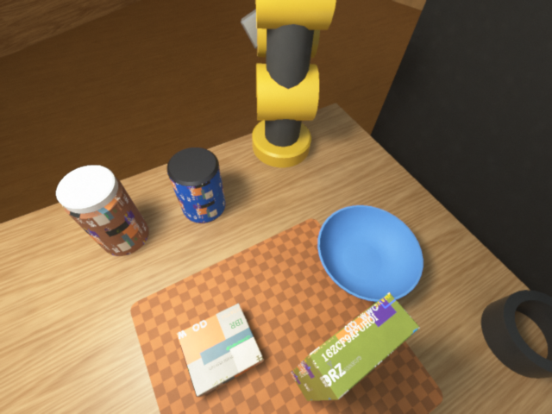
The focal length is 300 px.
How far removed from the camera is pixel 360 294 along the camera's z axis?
1.378ft

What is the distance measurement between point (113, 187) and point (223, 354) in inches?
9.74

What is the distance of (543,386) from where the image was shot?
1.276ft

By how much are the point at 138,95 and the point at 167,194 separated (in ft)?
4.624

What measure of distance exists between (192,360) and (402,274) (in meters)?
0.314

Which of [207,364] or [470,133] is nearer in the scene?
[207,364]

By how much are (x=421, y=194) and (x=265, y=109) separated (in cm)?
32.8

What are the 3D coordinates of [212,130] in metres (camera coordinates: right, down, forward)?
(-0.328, -0.395, 1.536)

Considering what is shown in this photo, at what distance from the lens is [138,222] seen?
1.432ft

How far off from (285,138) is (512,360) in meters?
0.460

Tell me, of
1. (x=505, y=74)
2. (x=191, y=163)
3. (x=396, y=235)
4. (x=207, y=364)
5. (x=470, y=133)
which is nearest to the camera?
(x=207, y=364)

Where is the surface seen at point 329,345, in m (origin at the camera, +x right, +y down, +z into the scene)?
(0.043, 0.113, 0.242)

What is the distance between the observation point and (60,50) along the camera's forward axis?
186.8 centimetres

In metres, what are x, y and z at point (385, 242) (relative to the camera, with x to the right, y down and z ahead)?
(0.179, 0.058, 0.483)

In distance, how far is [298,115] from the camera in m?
0.488

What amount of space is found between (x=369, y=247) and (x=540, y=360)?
241 millimetres

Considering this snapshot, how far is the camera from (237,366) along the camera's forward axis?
362 mm

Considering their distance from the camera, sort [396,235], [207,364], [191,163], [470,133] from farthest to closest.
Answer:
[470,133] > [396,235] > [191,163] > [207,364]

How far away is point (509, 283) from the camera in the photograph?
0.466 metres

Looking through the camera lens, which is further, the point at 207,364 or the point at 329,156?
the point at 329,156

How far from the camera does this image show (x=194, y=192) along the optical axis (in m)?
0.423

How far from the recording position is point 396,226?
1.553 ft

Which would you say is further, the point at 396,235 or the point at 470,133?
the point at 470,133
